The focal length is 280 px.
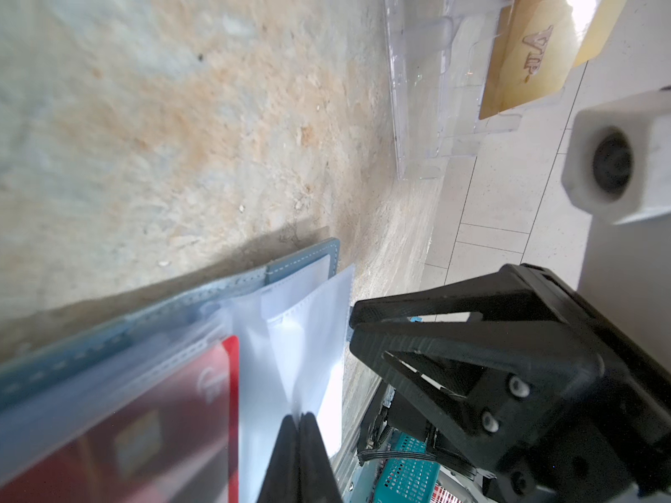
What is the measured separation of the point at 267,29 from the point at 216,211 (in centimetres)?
4.9

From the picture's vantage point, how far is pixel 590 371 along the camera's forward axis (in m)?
0.103

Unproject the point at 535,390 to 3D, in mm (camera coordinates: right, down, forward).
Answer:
(72, 48, 111)

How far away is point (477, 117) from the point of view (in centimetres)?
23.5

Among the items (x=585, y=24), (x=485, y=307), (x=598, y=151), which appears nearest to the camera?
(x=598, y=151)

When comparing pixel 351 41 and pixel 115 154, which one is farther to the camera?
pixel 351 41

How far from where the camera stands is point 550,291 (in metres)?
0.143

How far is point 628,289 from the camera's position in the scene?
0.124 metres

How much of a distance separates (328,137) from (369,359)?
0.309ft

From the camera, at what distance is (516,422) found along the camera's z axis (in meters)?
0.118

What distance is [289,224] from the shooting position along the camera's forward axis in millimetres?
108

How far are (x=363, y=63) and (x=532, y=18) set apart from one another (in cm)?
12.1

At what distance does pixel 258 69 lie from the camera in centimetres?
7.8

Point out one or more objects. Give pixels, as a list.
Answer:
- clear sleeve [302, 331]

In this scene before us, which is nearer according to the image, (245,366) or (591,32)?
(245,366)

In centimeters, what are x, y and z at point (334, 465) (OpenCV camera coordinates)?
(-0.2, 19.4, 26.4)

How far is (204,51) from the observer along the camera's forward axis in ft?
0.202

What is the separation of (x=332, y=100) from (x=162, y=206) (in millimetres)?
87
